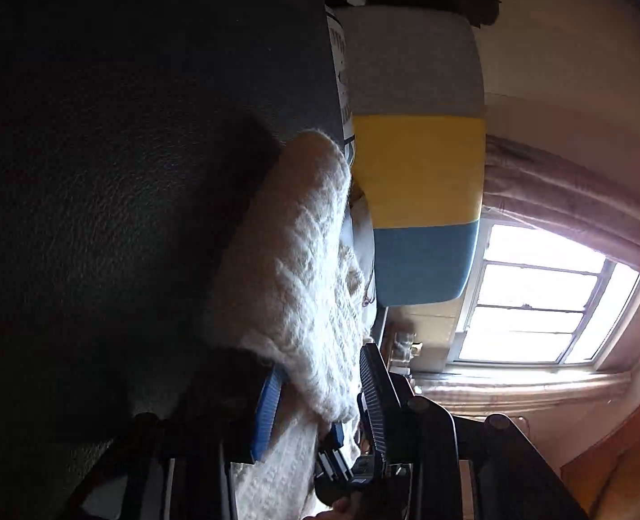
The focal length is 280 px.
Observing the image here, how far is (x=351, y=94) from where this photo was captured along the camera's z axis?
705 mm

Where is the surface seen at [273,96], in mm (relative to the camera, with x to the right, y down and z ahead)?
(-32, -113, 165)

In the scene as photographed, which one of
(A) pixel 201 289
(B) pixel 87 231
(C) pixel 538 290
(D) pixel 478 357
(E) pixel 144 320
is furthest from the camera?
(D) pixel 478 357

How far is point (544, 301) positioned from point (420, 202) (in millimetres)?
1168

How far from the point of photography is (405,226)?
0.915m

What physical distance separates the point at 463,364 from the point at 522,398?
0.536 meters

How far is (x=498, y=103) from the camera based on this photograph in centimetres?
78.6

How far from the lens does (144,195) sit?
8.6 cm

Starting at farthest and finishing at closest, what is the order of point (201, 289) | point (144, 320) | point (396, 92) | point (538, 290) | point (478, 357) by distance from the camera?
point (478, 357) → point (538, 290) → point (396, 92) → point (201, 289) → point (144, 320)

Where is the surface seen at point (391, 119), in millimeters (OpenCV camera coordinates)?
(209, -420, 731)

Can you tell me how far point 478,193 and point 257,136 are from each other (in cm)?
91.6

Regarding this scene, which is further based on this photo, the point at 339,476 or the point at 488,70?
the point at 488,70

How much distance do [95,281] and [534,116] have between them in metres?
1.295

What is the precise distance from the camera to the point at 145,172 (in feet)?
0.278

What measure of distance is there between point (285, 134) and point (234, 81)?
0.219ft

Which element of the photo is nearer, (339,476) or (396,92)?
(339,476)

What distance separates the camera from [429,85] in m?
0.661

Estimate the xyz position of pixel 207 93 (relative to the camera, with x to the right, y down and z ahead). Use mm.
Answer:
(-54, -81, 108)

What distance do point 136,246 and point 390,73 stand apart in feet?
2.734

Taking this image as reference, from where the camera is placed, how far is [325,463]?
261 millimetres

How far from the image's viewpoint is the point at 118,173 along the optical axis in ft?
0.241

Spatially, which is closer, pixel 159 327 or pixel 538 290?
pixel 159 327

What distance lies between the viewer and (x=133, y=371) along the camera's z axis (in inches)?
3.20
